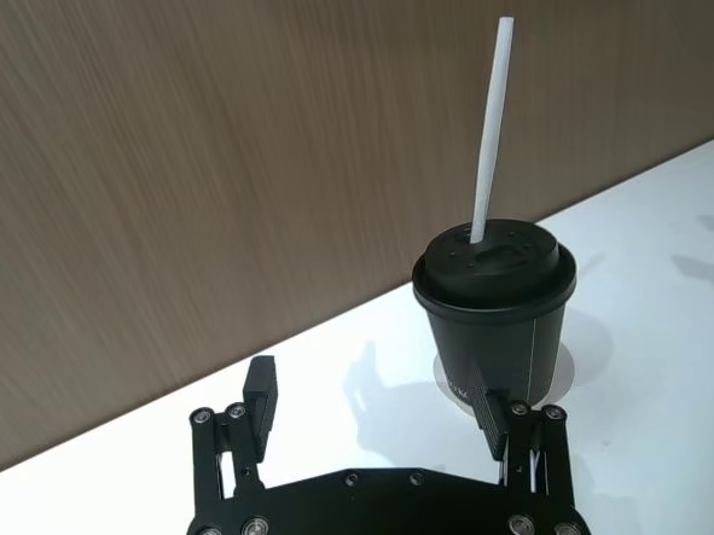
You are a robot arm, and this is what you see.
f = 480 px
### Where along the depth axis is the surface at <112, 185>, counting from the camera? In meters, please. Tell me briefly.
Looks like 0.312 m.

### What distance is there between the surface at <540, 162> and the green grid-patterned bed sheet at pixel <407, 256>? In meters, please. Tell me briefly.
There isn't a green grid-patterned bed sheet in this view.

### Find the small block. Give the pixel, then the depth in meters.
I can't see the small block here.

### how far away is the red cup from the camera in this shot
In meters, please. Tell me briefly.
This image doesn't seem to have a red cup in it.

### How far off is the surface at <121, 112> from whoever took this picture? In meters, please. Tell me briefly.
About 0.298 m.

